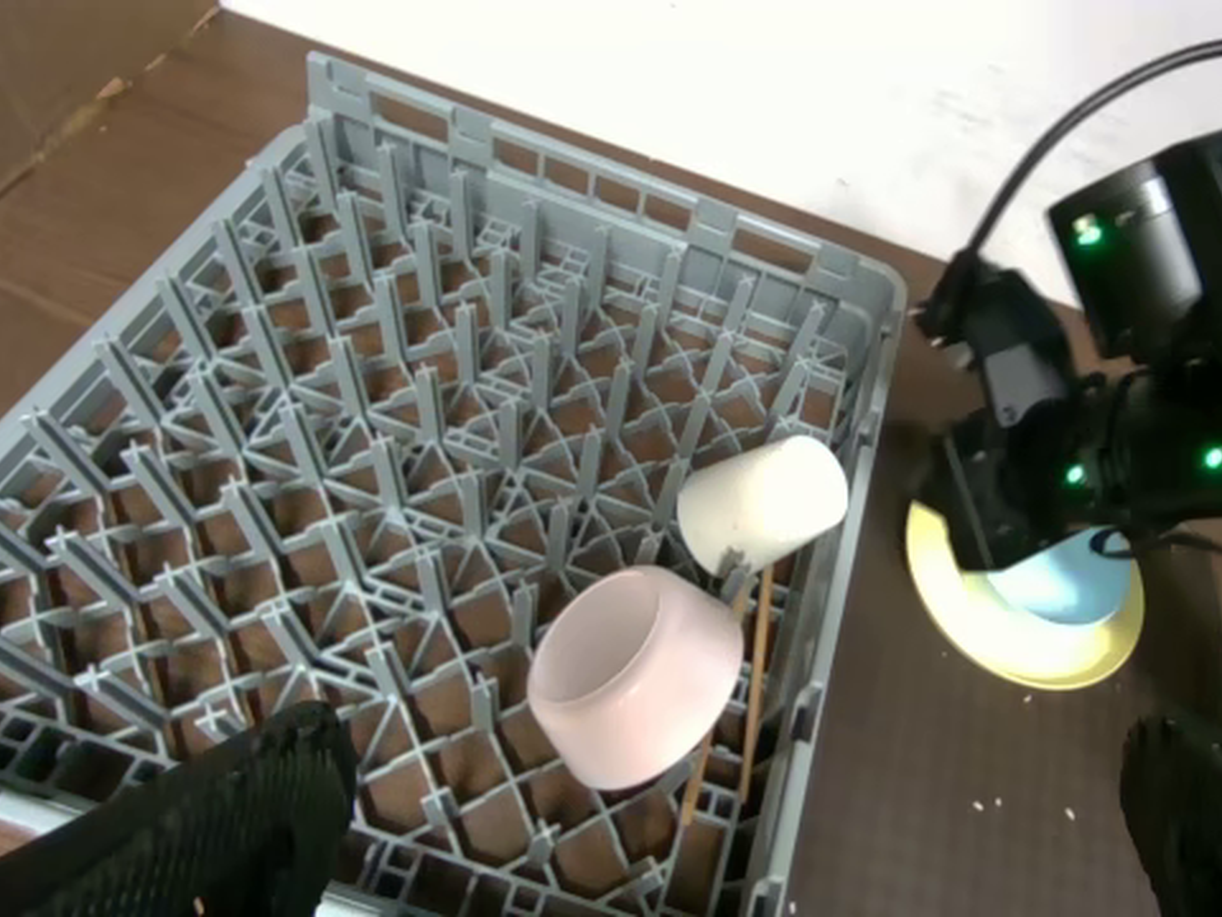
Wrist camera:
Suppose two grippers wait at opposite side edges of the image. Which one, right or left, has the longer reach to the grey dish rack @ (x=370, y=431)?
Right.
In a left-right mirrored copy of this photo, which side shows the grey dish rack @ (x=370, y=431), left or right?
Right.
